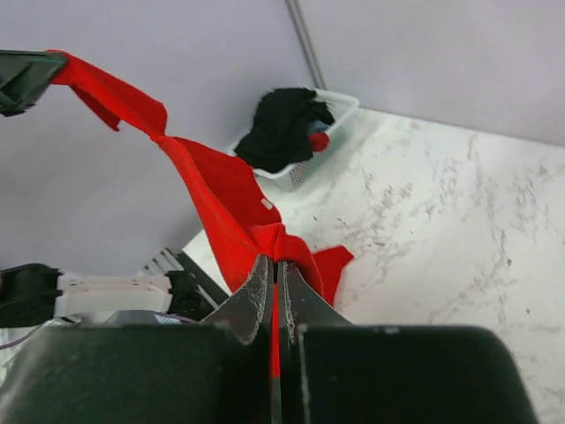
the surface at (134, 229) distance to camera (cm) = 95
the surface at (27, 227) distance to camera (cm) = 78
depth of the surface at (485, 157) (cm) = 79
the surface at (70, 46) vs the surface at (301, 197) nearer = surface at (70, 46)
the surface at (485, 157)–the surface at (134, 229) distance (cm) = 91
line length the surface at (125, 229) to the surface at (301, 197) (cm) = 48
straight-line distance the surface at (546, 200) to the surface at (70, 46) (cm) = 101
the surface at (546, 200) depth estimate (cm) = 67
